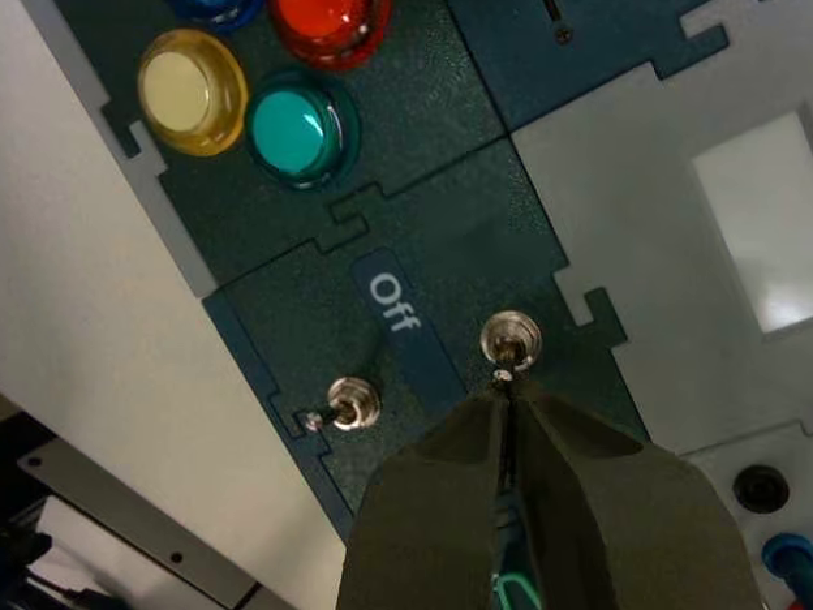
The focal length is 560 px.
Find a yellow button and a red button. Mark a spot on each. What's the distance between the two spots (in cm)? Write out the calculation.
Yellow button: at (192, 91), depth ≈ 14.6 cm
Red button: at (328, 12), depth ≈ 13.3 cm
Difference across the image ≈ 4.2 cm
Depth difference = 14.6 - 13.3 = 1.3 cm
Distance = √(difference across the image² + depth difference²) = √(4.2² + 1.3²) = 4.4 cm
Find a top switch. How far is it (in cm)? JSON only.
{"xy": [511, 339], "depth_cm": 15.4}
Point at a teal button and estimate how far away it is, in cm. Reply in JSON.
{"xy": [296, 129], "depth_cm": 14.3}
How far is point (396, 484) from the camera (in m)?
0.078
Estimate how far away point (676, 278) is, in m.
0.141
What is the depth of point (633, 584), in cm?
7.0
